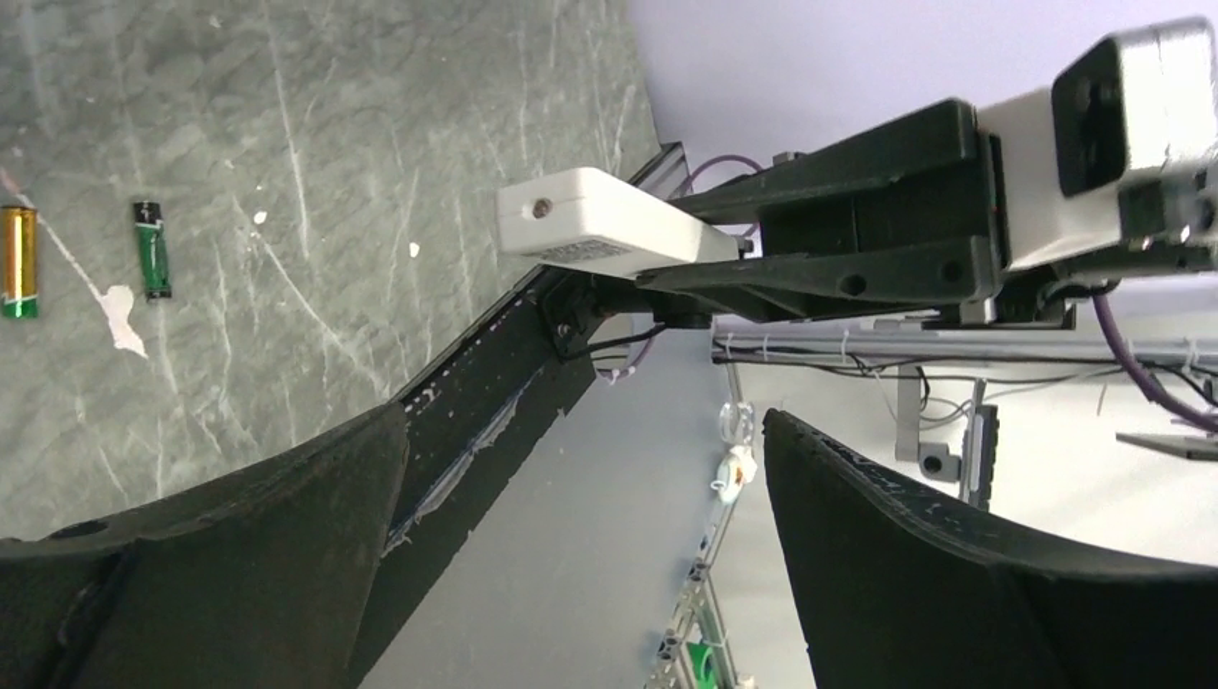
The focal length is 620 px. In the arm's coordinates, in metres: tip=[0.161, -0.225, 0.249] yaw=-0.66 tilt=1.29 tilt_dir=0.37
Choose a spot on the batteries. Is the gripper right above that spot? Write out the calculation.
Batteries: at (154, 253)
Going straight down, the gripper lands at: (113, 404)
Offset right in the picture ≈ 0.007 m
Offset up in the picture ≈ 0.068 m
Picture right, in the arm's axes = (cos(yaw), sin(yaw)) = (cos(-0.66), sin(-0.66)) = (0.790, -0.613)
Picture up, in the arm's axes = (-sin(yaw), cos(yaw)) = (0.613, 0.790)
Move = offset right · picture right + offset up · picture up = 0.007 · (0.790, -0.613) + 0.068 · (0.613, 0.790) = (0.047, 0.049) m
Goal = tip + move = (0.161, -0.225) + (0.047, 0.049) = (0.208, -0.176) m
Distance to move = √(0.047² + 0.049²) = 0.068 m
Lined up (within 0.02 m)? 0.068 ≥ 0.02, so no
